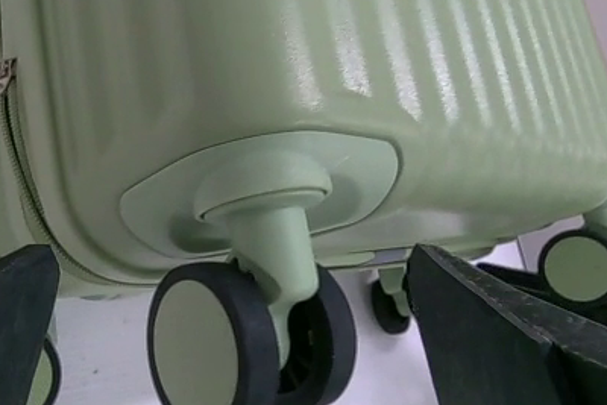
What horizontal direction, left or right, takes the corner wheel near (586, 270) to the black caster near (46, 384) in this picture?
=> Left
Would the gripper miss the luggage by more than 3 cm if it went straight ahead?
=> Nope
If the robot picked up the black caster and carried it over to the luggage, would it move up or down in the image?
=> Up
